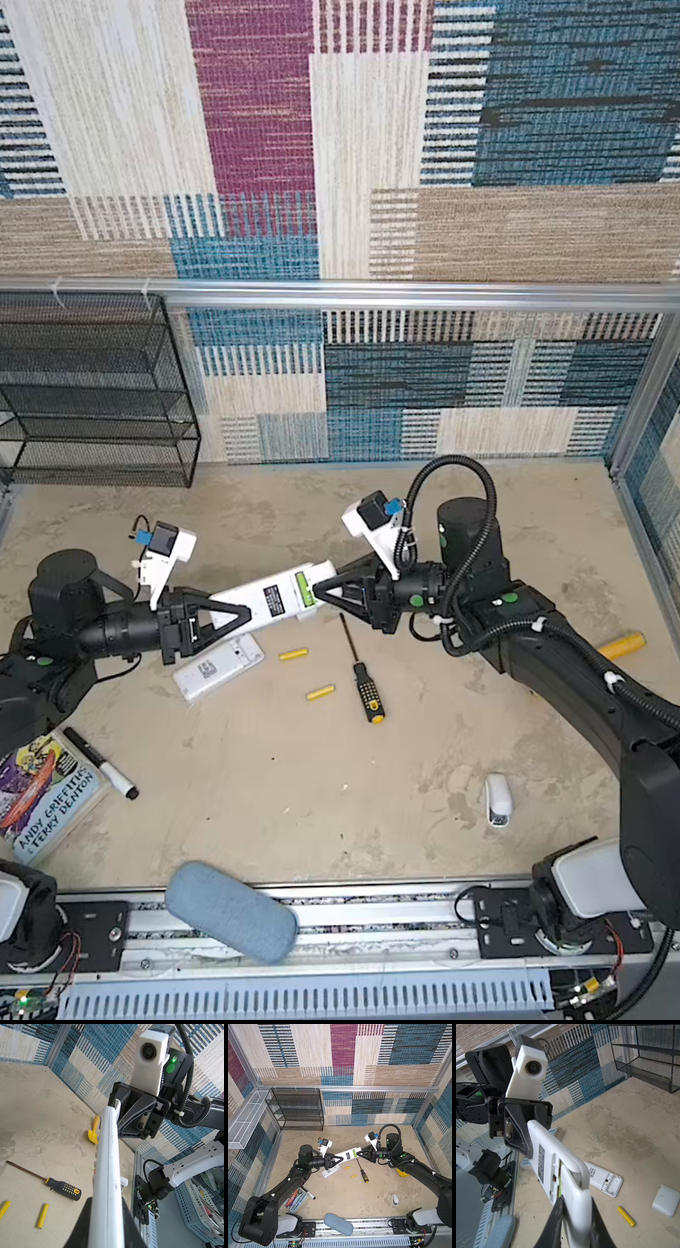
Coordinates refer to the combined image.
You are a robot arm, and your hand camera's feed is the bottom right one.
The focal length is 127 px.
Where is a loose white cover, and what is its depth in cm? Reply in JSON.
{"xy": [666, 1200], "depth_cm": 26.5}
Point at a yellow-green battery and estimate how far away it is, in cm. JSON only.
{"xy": [560, 1190], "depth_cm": 9.9}
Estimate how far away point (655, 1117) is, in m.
0.44
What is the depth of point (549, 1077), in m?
0.65
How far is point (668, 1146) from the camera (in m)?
0.35
